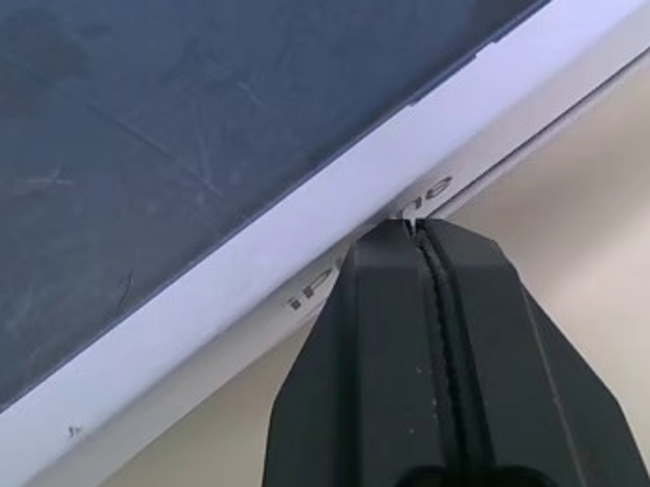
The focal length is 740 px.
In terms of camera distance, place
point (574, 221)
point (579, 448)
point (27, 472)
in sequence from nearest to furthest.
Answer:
point (579, 448) < point (27, 472) < point (574, 221)

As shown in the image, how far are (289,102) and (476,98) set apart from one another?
23mm

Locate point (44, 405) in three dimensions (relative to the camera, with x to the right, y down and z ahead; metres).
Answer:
(-0.032, 0.018, 0.086)

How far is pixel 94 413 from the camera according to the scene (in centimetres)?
8.6

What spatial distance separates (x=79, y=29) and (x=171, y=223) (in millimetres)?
31

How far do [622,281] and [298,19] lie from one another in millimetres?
74

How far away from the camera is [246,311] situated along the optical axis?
8.8 centimetres

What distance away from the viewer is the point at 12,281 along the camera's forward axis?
0.090 meters

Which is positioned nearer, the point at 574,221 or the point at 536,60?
the point at 536,60

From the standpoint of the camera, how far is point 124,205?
0.091 m

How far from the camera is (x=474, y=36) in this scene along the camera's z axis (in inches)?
3.57

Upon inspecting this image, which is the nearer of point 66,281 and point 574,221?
point 66,281

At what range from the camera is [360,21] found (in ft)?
0.305

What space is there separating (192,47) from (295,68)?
0.014 meters

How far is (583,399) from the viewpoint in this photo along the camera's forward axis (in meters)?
0.066

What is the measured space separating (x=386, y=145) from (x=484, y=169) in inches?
0.80

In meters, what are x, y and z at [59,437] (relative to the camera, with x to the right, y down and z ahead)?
(-0.030, 0.022, 0.086)

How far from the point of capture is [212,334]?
0.286ft

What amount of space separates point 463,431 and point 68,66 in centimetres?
6.8

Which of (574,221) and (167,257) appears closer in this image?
(167,257)

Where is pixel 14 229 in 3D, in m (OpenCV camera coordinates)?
(-0.038, -0.002, 0.091)

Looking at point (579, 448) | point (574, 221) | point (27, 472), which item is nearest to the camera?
point (579, 448)

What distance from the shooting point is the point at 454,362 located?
67 mm
